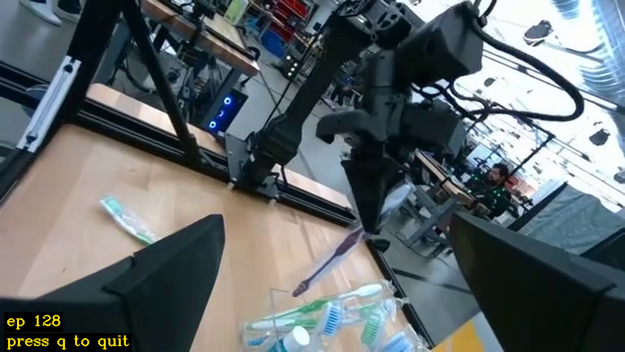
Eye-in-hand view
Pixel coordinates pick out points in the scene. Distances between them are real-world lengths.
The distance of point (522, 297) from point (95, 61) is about 23.4 inches.
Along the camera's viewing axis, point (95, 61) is 19.0 inches out.
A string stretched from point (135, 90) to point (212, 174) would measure 77.0 inches.
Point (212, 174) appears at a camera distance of 25.7 inches.
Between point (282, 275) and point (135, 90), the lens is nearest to point (282, 275).
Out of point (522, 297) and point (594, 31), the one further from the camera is point (594, 31).
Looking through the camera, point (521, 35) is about 168.3 inches away.
